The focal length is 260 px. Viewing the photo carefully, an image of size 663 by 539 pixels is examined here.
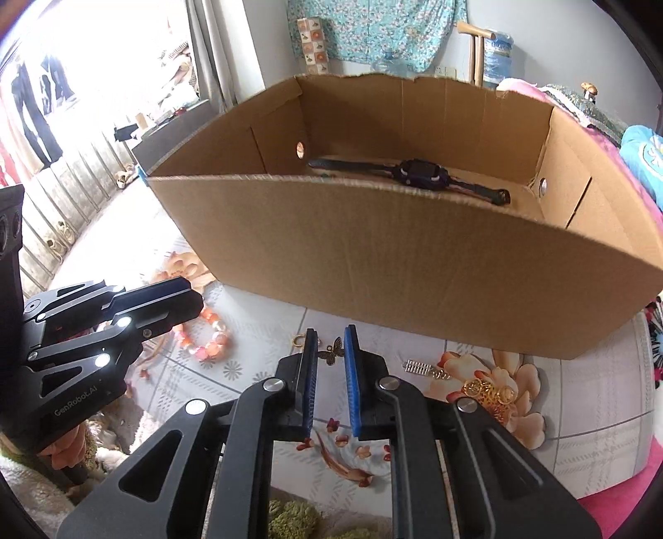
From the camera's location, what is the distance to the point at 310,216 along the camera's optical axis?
0.321ft

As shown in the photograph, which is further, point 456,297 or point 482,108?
point 482,108

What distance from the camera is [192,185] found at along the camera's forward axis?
0.106m

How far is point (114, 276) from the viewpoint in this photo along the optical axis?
0.802 feet

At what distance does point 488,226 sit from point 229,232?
12.4 cm

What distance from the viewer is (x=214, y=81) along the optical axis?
1263 mm

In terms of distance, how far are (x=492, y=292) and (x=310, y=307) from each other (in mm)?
123

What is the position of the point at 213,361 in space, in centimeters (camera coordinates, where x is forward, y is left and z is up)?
(17.1, 8.7, -6.6)

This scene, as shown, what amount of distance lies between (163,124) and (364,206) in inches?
63.71

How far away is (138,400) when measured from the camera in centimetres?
15.2

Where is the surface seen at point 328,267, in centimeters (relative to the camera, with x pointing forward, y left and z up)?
(12.7, 0.0, 0.4)

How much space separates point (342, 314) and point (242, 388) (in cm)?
8.8

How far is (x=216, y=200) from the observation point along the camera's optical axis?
0.110m

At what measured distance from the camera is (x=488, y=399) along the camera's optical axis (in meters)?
0.125

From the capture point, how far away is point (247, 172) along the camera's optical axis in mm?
220

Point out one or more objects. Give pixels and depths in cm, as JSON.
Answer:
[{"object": "black watch", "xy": [419, 171], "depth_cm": 23.9}]

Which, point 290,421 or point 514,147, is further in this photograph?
point 514,147

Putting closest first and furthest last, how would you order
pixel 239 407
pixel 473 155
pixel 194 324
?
1. pixel 239 407
2. pixel 194 324
3. pixel 473 155
